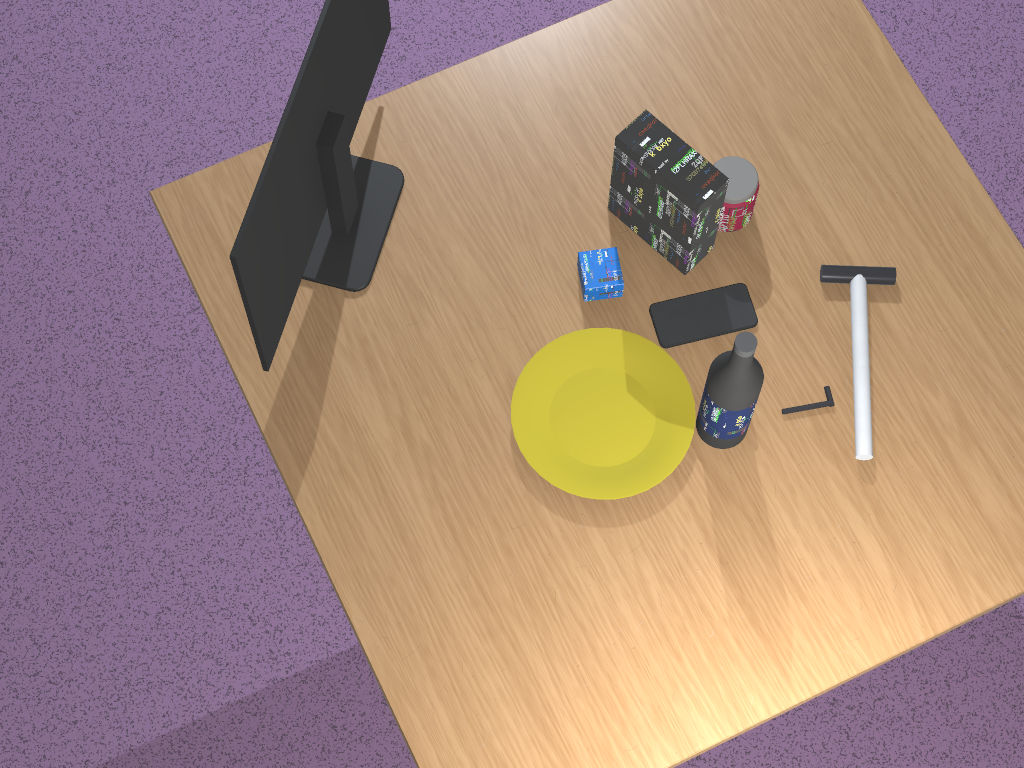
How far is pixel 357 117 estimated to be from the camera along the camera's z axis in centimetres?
287.4

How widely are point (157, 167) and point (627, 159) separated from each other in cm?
135.8

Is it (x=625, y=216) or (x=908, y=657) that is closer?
(x=625, y=216)

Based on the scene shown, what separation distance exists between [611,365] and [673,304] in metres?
0.136

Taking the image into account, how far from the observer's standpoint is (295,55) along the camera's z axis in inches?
152.94

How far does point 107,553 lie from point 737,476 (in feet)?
4.245

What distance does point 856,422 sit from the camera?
277.5 cm

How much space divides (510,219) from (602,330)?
0.239 metres

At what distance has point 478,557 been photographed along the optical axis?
2.714 m

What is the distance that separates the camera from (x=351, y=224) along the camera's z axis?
2.901 m

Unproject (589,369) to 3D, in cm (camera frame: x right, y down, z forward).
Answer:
(11.4, -2.1, 282.1)

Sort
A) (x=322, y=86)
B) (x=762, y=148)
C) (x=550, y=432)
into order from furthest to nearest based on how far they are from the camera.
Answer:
1. (x=762, y=148)
2. (x=550, y=432)
3. (x=322, y=86)

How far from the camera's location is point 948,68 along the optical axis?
12.731ft

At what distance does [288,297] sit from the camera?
8.966ft

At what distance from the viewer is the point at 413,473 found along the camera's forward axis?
2.762 meters

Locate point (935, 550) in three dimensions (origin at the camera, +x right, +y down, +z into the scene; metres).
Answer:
(0.603, 0.237, 2.721)
